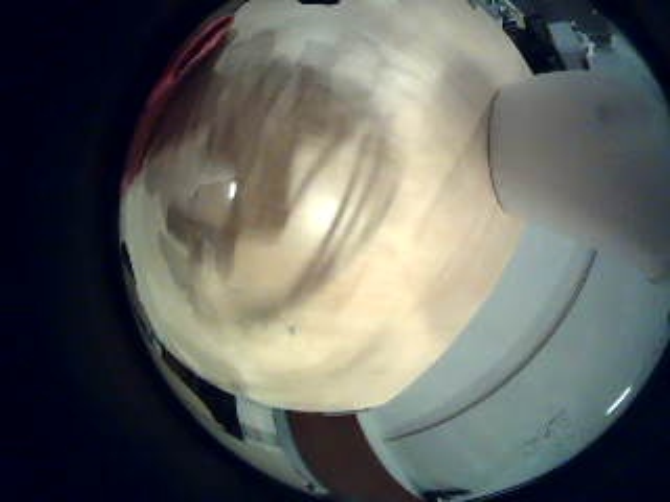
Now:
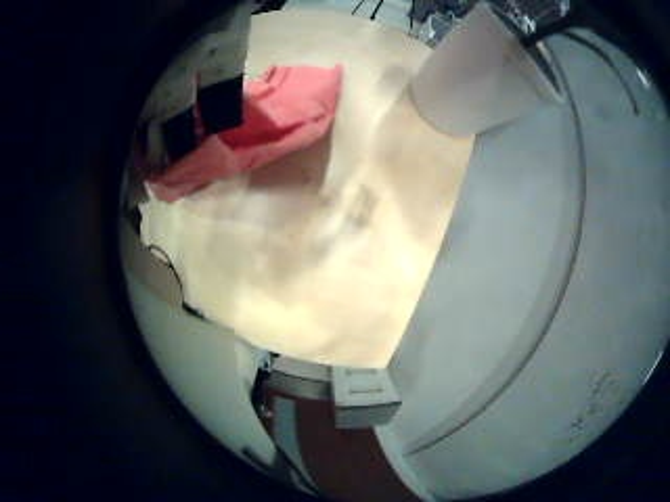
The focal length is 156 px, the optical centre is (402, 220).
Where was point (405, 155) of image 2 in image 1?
[455, 264]
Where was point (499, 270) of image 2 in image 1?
[494, 303]
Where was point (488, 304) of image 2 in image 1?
[477, 331]
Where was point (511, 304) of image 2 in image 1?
[499, 336]
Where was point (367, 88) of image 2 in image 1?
[412, 112]
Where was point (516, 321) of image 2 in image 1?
[500, 351]
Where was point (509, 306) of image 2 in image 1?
[497, 337]
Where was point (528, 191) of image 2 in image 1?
[543, 230]
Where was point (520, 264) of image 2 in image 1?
[516, 303]
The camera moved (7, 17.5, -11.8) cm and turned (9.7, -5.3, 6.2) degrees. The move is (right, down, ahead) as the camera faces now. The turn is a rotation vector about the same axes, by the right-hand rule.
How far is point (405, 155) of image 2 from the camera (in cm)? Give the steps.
In image 1: (455, 264)
Lens distortion: small
Without the rotation = (455, 264) rotated by (-9.7, 5.3, -6.2) degrees = (482, 289)
Parallax in y = 289 - 155 = 134 px
Pixels from centre = 289 - 220 = 69 px
Depth = (focal length * move down - pixels from centre * move ahead) / parallax = (156 * 17.5 - 69 * (-11.8)) / 134 = (2730 - (-814.2)) / 134 = 3544.2 / 134 = 26.4 cm
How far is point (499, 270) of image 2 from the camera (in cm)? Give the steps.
In image 1: (494, 303)
Lens distortion: too large to triangulate
Depth ~ 56.0 cm
